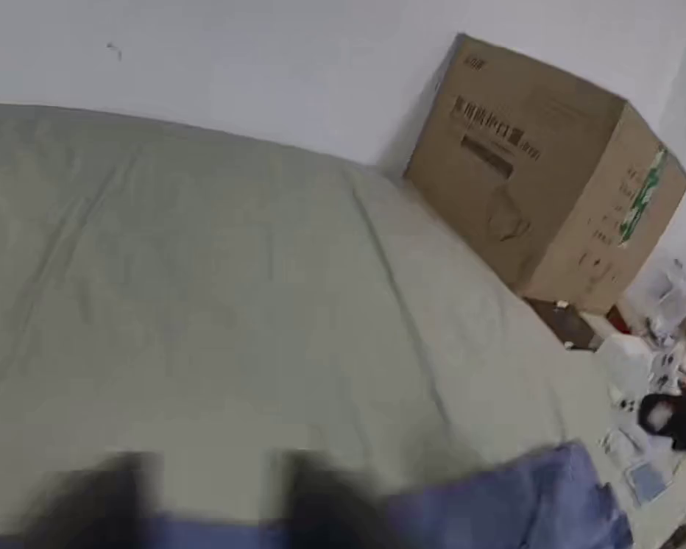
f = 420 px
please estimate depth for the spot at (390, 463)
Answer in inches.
15.7
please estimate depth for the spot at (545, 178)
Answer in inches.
35.5
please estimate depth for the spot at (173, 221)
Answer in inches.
23.1
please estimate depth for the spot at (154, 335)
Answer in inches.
15.5
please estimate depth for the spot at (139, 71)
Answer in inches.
34.3
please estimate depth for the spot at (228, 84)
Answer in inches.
38.9
